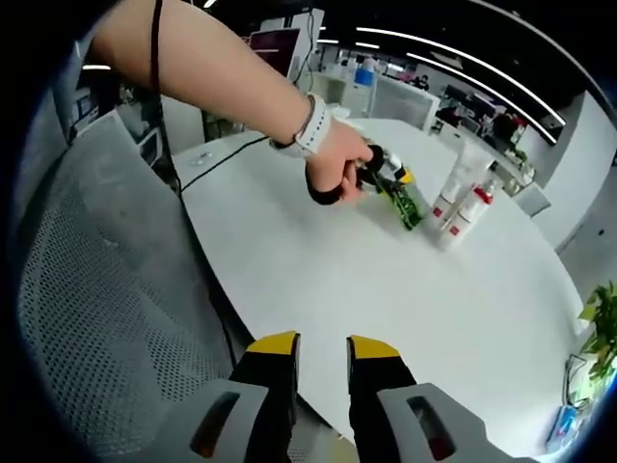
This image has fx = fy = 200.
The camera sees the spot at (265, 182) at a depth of 36.0 centimetres.
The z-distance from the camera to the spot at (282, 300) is 22.5 centimetres.
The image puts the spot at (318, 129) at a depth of 16.6 centimetres.
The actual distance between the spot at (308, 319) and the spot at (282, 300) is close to 3.7 centimetres.
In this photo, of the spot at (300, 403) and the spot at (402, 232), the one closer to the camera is the spot at (300, 403).
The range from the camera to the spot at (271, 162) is 41.0 centimetres.
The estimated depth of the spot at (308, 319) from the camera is 21.6 centimetres.
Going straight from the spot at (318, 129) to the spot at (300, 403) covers 26.4 centimetres.
